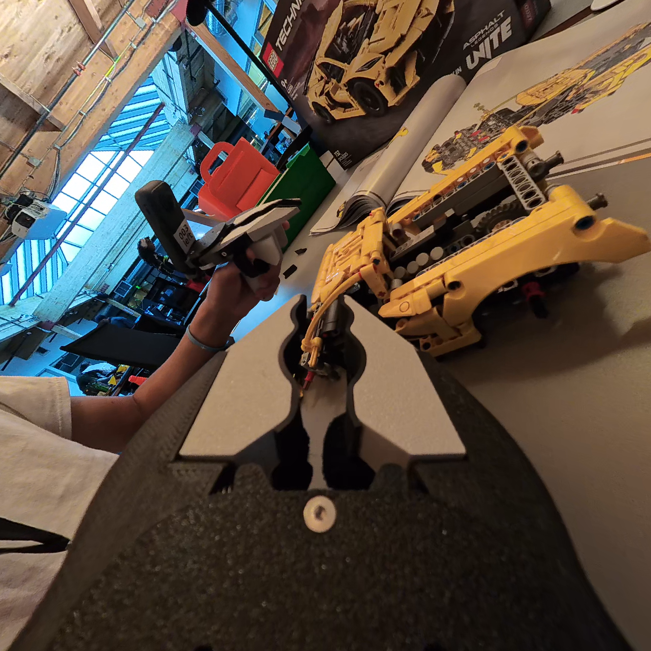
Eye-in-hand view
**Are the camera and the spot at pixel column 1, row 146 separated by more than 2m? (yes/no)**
yes

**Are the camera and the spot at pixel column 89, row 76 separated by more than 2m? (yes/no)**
yes

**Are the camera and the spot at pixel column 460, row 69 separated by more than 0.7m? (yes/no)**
no

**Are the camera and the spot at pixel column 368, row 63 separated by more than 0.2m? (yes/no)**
yes

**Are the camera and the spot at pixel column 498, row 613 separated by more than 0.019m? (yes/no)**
yes

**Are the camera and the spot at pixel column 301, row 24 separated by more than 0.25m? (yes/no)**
yes

